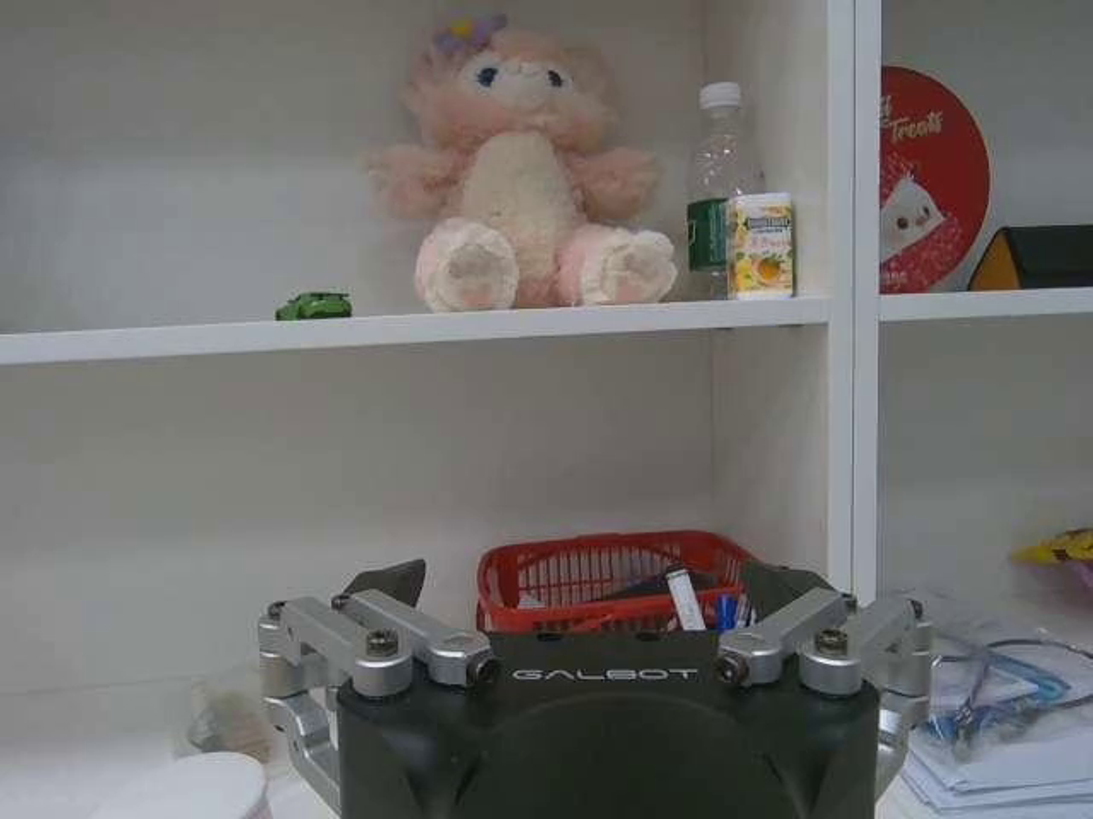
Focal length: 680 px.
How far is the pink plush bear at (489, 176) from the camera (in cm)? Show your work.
Physical size ~ 21.4 cm
Opposite edges: (383, 197), (628, 149)
Apparent size = sqrt((628 - 383)**2 + (197 - 149)**2) = 250 px
Depth = focal length * physical size / apparent size = 680 * 21.4 / 250 = 58.2 cm
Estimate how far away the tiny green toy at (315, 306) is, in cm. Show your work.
Physical size ~ 5.3 cm
Opposite edges: (284, 306), (350, 306)
Apparent size = 350 - 284 = 66 px
Depth = focal length * physical size / apparent size = 680 * 5.3 / 66 = 54.6 cm
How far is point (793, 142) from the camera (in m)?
0.506
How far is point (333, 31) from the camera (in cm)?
63.3
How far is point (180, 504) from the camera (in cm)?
67.0
